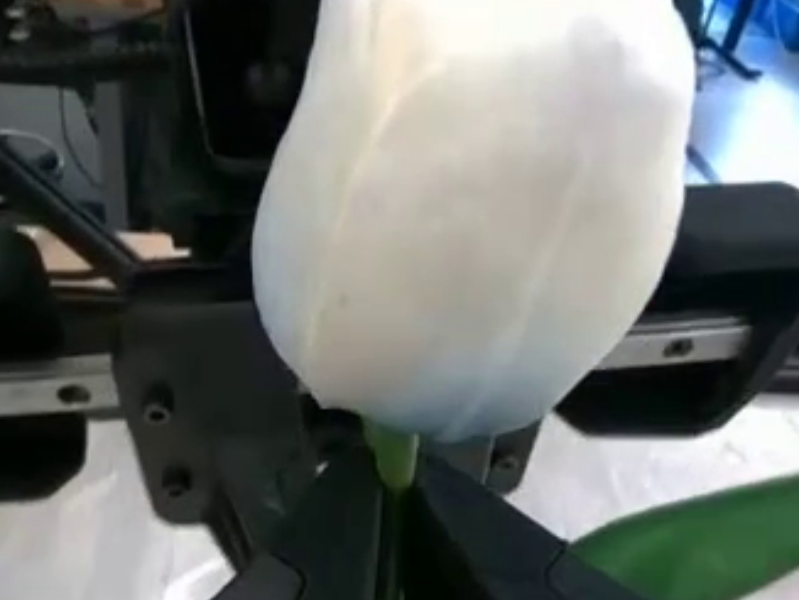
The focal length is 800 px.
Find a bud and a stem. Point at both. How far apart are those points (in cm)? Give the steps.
Bud: at (479, 165), depth ≈ 7.9 cm
Stem: at (393, 464), depth ≈ 9.6 cm
Offset across the image ≈ 3.3 cm
Depth offset = 9.6 − 7.9 = 1.7 cm
Distance = √(offset across the image² + depth offset²) = √(3.3² + 1.7²) = 3.7 cm
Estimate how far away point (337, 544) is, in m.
0.074
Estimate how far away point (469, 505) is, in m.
0.085
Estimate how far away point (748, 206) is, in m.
0.139
